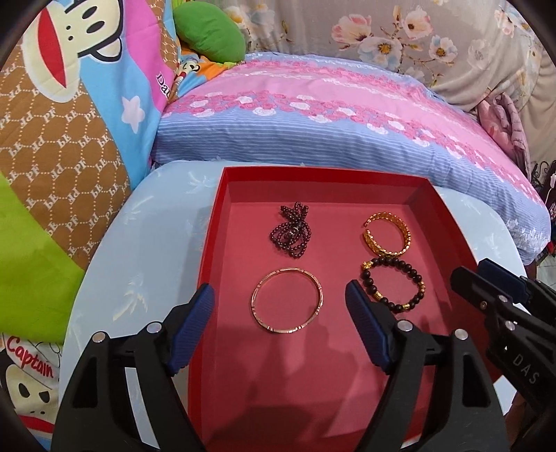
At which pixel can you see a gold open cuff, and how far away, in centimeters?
(387, 233), 21.7 centimeters

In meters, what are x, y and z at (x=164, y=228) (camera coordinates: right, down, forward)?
(-0.125, 0.003, 0.212)

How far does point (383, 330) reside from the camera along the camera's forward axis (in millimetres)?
69

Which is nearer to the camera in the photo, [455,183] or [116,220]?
[116,220]

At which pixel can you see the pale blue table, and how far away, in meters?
(138, 271), 0.177 meters

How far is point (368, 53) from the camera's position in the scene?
695mm

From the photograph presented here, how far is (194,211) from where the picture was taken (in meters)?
0.229

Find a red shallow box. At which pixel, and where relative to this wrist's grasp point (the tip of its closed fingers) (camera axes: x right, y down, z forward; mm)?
[212,229], offset (-50, -32, 28)

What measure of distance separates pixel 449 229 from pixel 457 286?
0.334 feet

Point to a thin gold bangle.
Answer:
(288, 299)

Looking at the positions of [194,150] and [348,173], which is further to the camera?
[194,150]

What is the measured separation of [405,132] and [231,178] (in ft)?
1.109

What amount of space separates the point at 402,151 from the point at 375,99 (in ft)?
0.861

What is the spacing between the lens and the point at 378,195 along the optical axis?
0.232 meters

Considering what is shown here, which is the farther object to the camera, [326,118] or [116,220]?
[326,118]

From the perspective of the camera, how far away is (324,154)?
1.037 ft

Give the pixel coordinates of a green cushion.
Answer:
(208, 33)

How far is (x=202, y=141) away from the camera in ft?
1.028

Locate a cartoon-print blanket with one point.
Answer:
(70,121)

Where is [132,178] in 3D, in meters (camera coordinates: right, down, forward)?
(-0.212, -0.070, 0.255)

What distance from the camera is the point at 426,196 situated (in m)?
0.214

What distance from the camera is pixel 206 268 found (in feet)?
0.464

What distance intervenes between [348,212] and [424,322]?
5.75 inches
